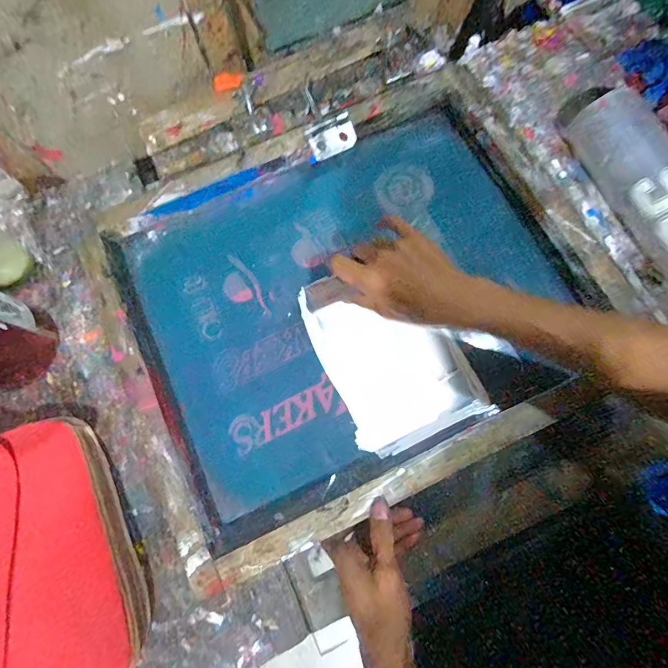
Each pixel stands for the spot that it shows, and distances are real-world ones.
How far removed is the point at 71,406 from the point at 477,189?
57.2 cm

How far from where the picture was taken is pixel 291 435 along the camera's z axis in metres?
0.471

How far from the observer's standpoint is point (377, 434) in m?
0.471

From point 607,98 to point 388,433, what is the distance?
1.547ft

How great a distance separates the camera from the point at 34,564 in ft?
1.436

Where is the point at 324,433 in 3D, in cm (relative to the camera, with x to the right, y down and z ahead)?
(-1.0, 11.1, 46.8)

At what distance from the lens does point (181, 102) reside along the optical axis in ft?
1.951

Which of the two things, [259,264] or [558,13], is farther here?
[558,13]

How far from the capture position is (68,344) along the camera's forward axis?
507mm

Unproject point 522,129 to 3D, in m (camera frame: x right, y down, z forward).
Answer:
(0.261, -0.283, 0.561)

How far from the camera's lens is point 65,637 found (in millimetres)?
438

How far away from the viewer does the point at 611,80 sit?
0.569m

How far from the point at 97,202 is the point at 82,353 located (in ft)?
0.683

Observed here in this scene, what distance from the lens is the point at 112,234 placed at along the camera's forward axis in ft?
1.696

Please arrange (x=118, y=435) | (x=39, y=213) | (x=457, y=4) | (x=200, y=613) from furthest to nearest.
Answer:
(x=457, y=4)
(x=39, y=213)
(x=118, y=435)
(x=200, y=613)

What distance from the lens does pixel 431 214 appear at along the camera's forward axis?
0.539 metres

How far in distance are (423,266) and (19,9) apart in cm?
50.6

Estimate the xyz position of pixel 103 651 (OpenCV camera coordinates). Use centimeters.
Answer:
(-24.2, 33.3, 44.8)

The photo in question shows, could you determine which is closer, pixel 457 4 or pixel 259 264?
pixel 259 264

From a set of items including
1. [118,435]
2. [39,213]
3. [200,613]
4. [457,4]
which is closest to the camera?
[200,613]

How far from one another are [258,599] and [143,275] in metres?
0.392

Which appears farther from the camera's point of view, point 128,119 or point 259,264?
point 128,119

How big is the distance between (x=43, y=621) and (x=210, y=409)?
0.849 ft
